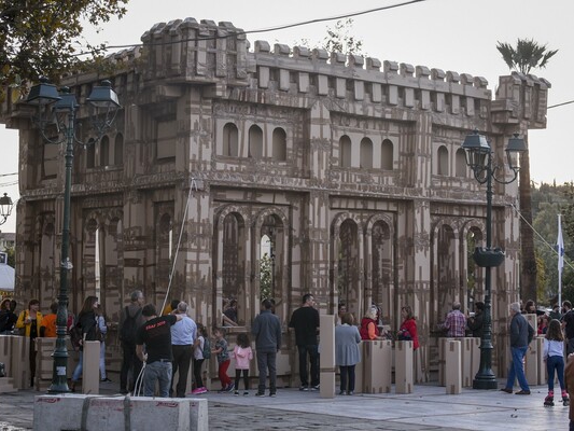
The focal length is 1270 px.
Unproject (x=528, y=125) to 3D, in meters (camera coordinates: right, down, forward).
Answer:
(5.92, -2.21, 31.06)

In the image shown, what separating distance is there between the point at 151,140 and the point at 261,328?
16.1ft

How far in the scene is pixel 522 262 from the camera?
45987mm

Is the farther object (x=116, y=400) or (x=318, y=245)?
(x=318, y=245)

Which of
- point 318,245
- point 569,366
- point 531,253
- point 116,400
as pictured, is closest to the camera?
point 569,366

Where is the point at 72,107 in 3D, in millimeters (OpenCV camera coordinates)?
(-3785, -1911, 22351)

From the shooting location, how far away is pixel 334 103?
89.7 ft

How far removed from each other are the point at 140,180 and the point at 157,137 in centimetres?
98

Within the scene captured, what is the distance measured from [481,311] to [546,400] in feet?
18.2

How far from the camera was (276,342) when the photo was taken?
79.9ft

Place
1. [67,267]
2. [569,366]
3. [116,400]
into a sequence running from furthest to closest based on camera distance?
[67,267] → [116,400] → [569,366]

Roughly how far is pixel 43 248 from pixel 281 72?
7762 millimetres

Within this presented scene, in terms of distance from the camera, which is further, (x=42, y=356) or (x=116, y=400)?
(x=42, y=356)

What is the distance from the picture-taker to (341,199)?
90.5 feet

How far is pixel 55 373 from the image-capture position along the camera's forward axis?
21976 mm

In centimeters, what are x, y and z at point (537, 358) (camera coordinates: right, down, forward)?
(561, 319, 2832)

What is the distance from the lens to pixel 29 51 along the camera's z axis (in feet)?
66.1

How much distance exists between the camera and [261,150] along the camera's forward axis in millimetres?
26280

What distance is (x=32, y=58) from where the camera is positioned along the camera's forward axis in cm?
2035

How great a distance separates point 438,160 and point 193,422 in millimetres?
15876

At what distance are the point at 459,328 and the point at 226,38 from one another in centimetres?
832

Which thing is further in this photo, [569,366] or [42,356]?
[42,356]

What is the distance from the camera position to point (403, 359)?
2566 centimetres
